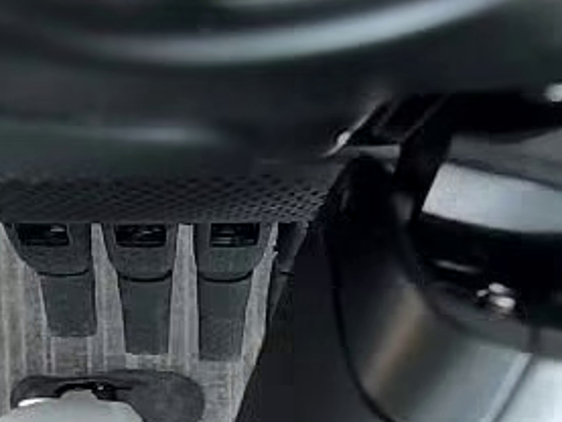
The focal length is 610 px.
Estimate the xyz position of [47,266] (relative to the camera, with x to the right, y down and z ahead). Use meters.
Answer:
(-0.057, 0.013, 0.146)

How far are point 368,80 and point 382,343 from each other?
0.077 ft

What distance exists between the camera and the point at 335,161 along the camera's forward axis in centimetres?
8.4

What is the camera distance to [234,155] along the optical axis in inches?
2.85

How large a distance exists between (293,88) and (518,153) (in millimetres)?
22

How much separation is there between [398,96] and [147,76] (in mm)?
23

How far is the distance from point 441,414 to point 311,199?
49 mm

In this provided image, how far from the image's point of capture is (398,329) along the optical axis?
0.186 feet

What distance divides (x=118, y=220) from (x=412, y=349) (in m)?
0.063

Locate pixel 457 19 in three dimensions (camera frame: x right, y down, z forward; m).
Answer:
(0.013, -0.014, 0.055)

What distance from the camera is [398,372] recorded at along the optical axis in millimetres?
57

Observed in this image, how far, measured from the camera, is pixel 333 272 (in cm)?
6.4

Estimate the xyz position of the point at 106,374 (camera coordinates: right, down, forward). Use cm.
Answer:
(-16.9, 15.7, 56.9)

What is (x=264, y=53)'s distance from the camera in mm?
56

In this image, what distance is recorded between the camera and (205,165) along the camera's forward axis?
75 millimetres

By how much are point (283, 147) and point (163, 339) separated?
133mm

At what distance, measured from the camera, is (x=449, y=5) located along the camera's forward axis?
0.177 feet

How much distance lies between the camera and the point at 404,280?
0.186 feet
